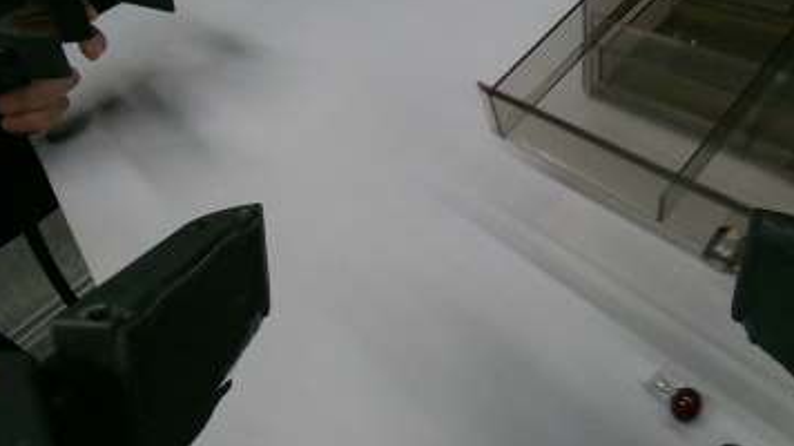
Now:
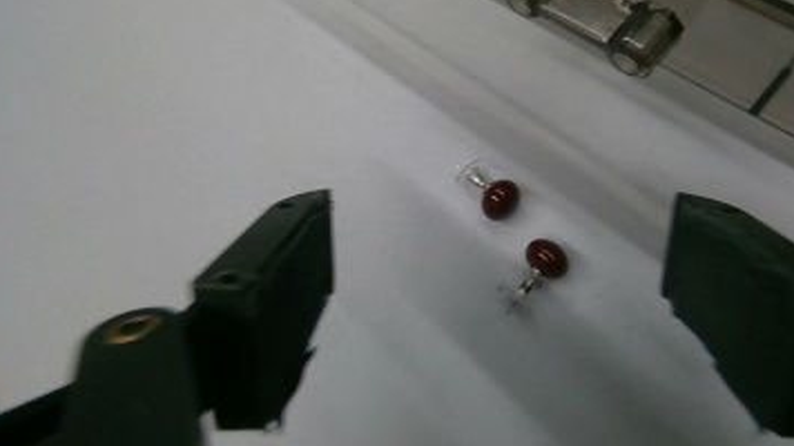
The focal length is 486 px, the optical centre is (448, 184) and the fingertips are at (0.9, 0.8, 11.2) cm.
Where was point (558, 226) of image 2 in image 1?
[736, 430]
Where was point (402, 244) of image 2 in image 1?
[598, 438]
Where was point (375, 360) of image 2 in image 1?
out of view
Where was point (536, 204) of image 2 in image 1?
[714, 409]
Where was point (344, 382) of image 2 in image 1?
out of view
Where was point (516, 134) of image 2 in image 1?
[686, 346]
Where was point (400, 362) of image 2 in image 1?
out of view
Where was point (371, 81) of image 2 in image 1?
[553, 292]
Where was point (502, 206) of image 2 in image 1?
[689, 411]
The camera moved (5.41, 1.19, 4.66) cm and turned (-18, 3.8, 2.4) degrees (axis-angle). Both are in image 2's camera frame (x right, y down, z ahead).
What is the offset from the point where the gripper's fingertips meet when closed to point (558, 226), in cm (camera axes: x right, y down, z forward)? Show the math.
Same point in image 1: (736, 430)
Lens distortion: small
Without the rotation = (736, 430) rotated by (18, -3.8, -2.4) degrees = (676, 245)
Disparity in x = 676 − 558 = 118 px
Pixels from centre = 676 − 448 = 228 px
Depth = (focal length × move right − pixels from centre × move ahead) / disparity = (486 × 5.41 − 228 × 4.66) / 118 = (2629.26 − 1062.48) / 118 = 1566.78 / 118 = 13.3 cm
Right of the camera = (x − centre x) × depth / focal length = (558 − 448) × 13.3 / 486 = 3.0 cm
Down from the camera = (y − centre y) × depth / focal length = (226 − 184) × 13.3 / 486 = 1.1 cm
From the fingertips = (right, down, depth) − fingertips = (3.0, 1.1, 13.3) − (0.9, 0.8, 11.2) = (2.1, 0.3, 2.1) cm
Between the fingers? no
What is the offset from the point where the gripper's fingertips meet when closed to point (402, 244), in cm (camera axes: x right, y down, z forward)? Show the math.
Same point in image 1: (598, 438)
Lens distortion: small
Without the rotation = (598, 438) rotated by (18, -3.8, -2.4) degrees = (557, 259)
Disparity in x = 557 − 402 = 155 px
Pixels from centre = 557 − 448 = 109 px
Depth = (focal length × move right − pixels from centre × move ahead) / disparity = (486 × 5.41 − 109 × 4.66) / 155 = (2629.26 − 507.94) / 155 = 2121.32 / 155 = 13.7 cm
Right of the camera = (x − centre x) × depth / focal length = (402 − 448) × 13.7 / 486 = -1.3 cm
Down from the camera = (y − centre y) × depth / focal length = (244 − 184) × 13.7 / 486 = 1.7 cm
From the fingertips = (right, down, depth) − fingertips = (-1.3, 1.7, 13.7) − (0.9, 0.8, 11.2) = (-2.2, 0.9, 2.5) cm
Between the fingers? no
